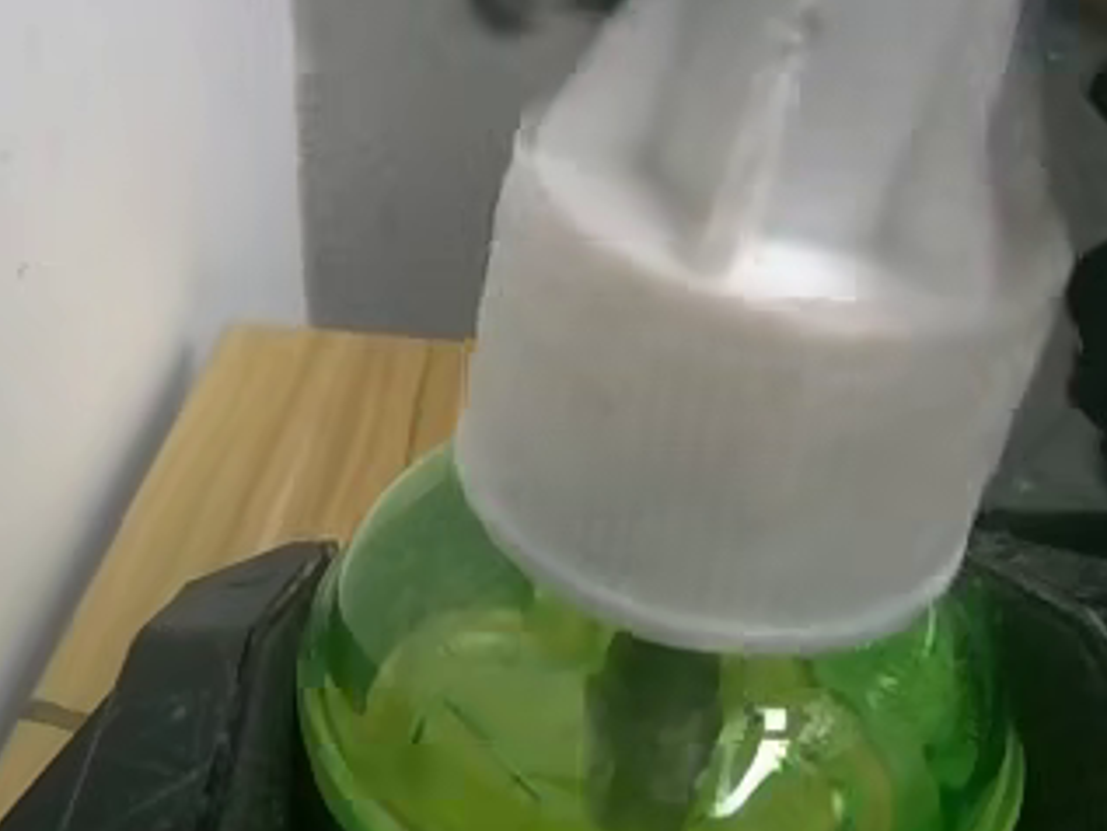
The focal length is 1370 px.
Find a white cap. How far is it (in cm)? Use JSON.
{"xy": [780, 256], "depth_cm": 5.7}
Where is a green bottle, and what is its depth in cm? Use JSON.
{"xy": [672, 776], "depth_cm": 6.8}
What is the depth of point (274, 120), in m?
0.668
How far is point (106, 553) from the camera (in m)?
0.480
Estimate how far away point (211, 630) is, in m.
0.075
